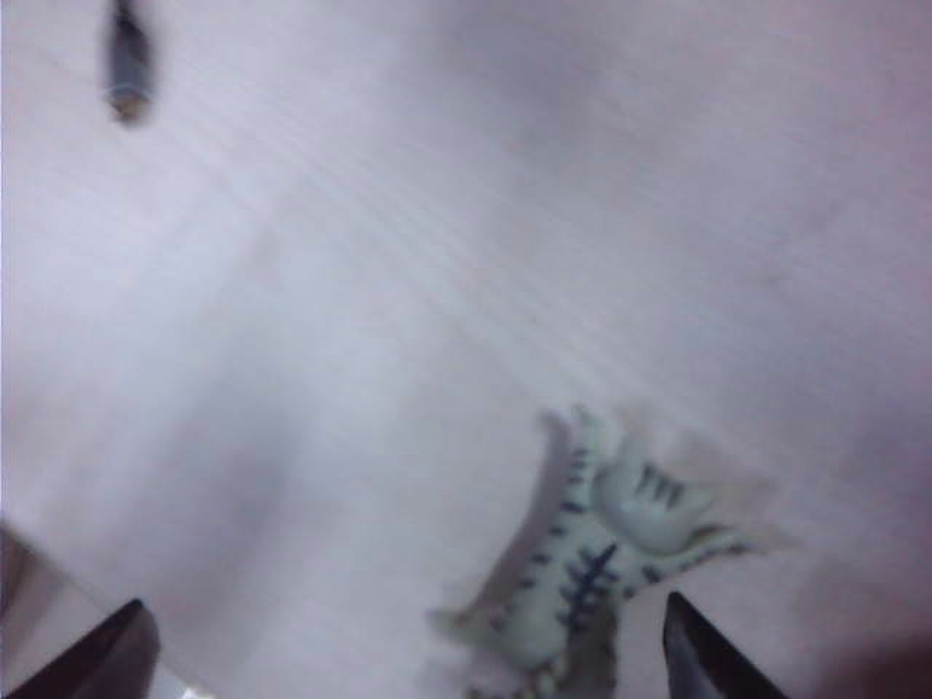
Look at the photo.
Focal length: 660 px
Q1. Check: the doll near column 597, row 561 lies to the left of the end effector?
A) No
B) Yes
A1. A

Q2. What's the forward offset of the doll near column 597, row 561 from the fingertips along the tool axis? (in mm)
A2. 17 millimetres

